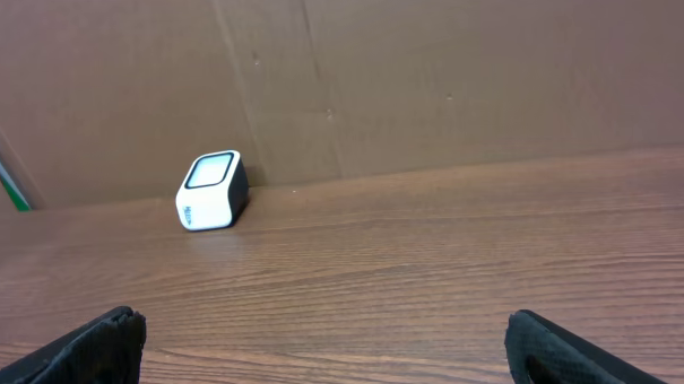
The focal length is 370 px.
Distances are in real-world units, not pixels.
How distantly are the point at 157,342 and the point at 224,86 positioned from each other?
1.402ft

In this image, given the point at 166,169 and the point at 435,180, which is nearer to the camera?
the point at 435,180

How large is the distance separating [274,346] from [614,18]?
57.2cm

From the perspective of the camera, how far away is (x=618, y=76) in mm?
508

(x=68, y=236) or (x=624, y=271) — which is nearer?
(x=624, y=271)

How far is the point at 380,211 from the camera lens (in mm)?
523

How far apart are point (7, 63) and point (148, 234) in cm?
48.1

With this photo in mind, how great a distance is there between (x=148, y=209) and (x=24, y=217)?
0.37 m

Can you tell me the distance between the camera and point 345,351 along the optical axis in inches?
12.44

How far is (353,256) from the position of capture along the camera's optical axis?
43.9 centimetres

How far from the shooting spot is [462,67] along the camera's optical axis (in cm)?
54.1

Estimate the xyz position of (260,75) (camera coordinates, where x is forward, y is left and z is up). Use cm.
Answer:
(60.7, 13.6, 19.5)

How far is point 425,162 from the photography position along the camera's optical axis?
619mm

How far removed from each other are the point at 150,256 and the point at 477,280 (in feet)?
1.48

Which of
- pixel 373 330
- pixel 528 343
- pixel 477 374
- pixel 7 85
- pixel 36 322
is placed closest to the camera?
pixel 528 343

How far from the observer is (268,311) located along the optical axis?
380mm

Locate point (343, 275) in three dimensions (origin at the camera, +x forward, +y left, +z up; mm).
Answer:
(411, -1, -93)

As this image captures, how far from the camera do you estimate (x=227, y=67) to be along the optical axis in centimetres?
61.2

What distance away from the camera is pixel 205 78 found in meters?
0.63

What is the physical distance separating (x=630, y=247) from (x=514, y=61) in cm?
29.2

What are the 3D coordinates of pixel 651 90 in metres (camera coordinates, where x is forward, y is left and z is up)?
(0.509, -0.424, 0.139)

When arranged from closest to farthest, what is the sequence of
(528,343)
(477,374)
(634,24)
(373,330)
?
(528,343)
(477,374)
(373,330)
(634,24)
